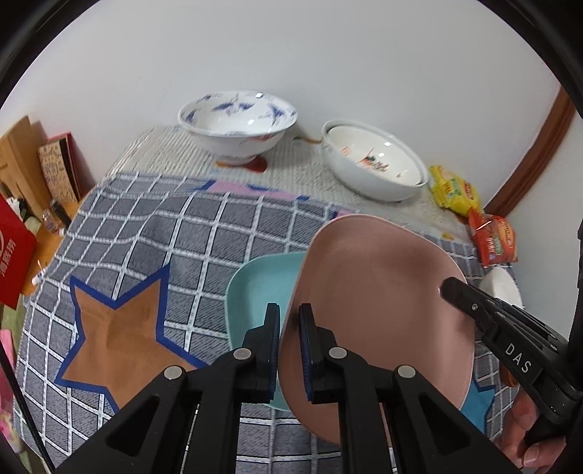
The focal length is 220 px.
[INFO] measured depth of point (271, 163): 0.346 meters
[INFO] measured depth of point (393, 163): 0.378 meters
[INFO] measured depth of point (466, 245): 0.326 meters
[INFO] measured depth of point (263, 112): 0.342 meters
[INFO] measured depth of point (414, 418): 0.044 meters
